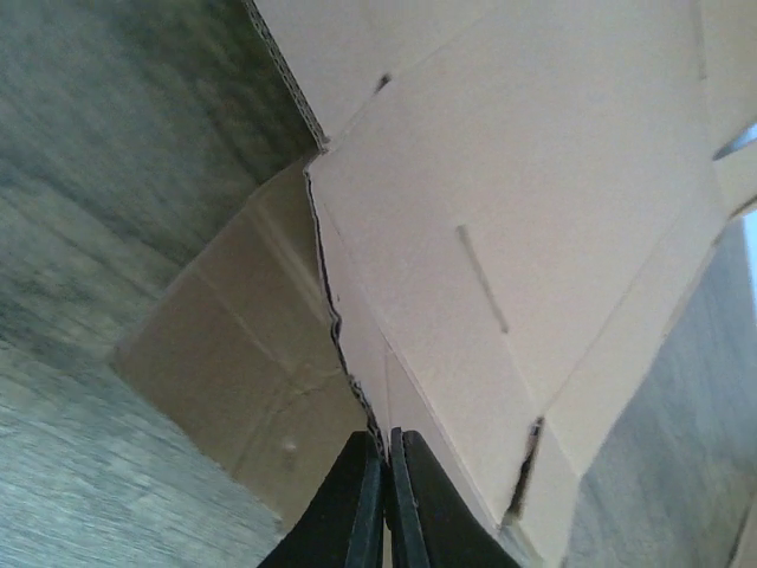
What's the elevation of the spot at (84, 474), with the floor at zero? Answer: 0.0 cm.
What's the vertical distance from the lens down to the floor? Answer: 13.2 cm.
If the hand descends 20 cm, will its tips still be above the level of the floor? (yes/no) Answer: No.
